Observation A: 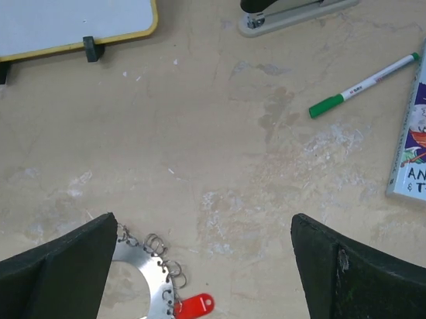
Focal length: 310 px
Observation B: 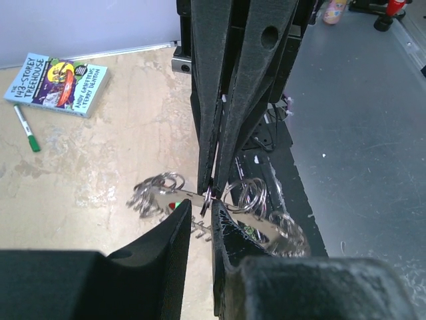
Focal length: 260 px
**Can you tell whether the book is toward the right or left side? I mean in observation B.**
left

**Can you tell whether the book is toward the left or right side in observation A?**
right

